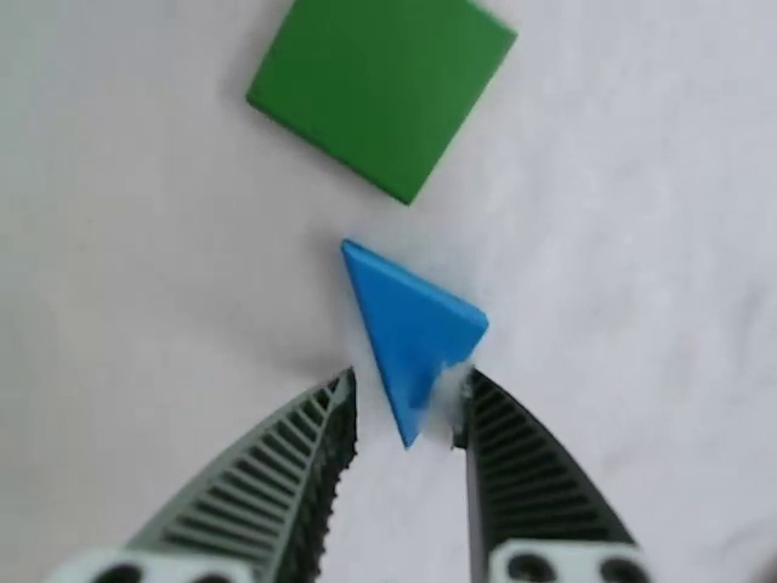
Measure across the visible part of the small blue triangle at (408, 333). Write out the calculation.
Physical size: about 2.4 cm
Edge pixels: (370, 345), (480, 311)
Size in the image = sqrt((480 - 370)^2 + (345 - 311)^2) = 115 px
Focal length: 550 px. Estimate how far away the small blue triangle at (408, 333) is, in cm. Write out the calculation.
Distance = focal length * physical size / size in the image = 550 * 2.4 / 115 = 11.5 cm
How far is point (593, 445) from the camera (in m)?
0.13
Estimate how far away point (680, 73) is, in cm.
10.5
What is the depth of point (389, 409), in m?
0.12
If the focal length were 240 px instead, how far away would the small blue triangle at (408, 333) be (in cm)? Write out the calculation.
Distance = focal length * physical size / size in the image = 240 * 2.4 / 115 = 5.0 cm
